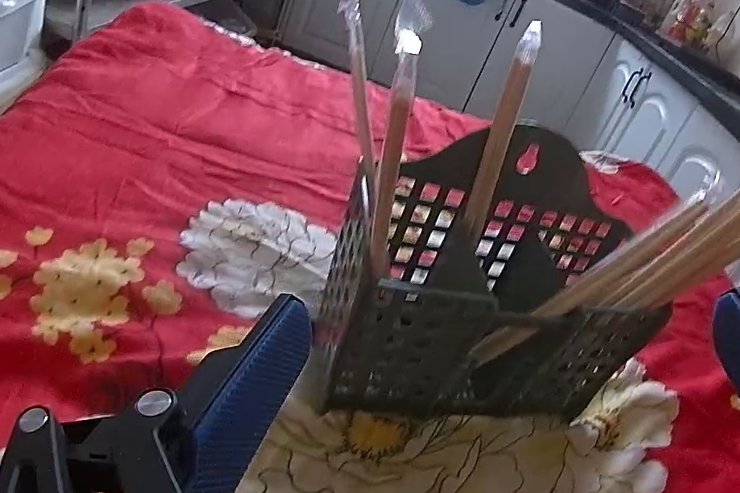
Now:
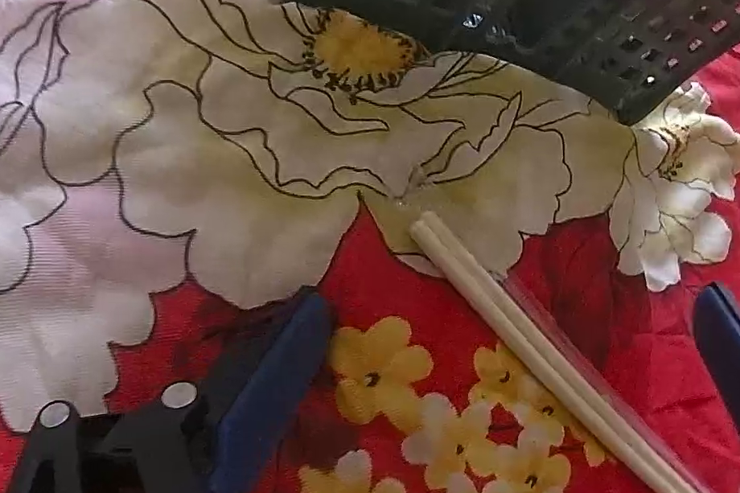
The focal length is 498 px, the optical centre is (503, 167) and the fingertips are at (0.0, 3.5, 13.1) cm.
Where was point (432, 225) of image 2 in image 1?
out of view
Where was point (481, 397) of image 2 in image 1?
out of view
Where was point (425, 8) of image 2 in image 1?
[410, 398]
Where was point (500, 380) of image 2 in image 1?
out of view
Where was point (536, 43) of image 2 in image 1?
[489, 396]
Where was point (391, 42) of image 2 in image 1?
[393, 427]
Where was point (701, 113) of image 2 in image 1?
[636, 385]
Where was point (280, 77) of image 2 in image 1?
[333, 458]
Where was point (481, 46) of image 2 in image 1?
[452, 408]
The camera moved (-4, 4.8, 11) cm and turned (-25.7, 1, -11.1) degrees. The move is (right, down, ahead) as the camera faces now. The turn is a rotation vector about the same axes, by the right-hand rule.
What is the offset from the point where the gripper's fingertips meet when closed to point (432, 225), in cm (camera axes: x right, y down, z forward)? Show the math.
Same point in image 1: out of view, so can't triangulate
Depth ≈ 13.8 cm
Right of the camera = (x - centre x) * depth / focal length = (432 - 503) * 13.8 / 498 = -2.0 cm
Down from the camera = (y - centre y) * depth / focal length = (225 - 167) * 13.8 / 498 = 1.6 cm
From the fingertips = (right, down, depth) - fingertips = (-2.0, 1.6, 13.8) - (0.0, 3.5, 13.1) = (-2.0, -1.9, 0.7) cm
Between the fingers? maybe
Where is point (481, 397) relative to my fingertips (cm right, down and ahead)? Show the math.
Same point in image 1: out of view, so can't triangulate
Depth ≈ 12.1 cm
Right of the camera ≈ -0.6 cm
Down from the camera ≈ 6.1 cm
From the fingertips = (right, down, depth) - fingertips = (-0.6, 6.1, 12.1) - (0.0, 3.5, 13.1) = (-0.6, 2.6, -1.0) cm
Between the fingers? no
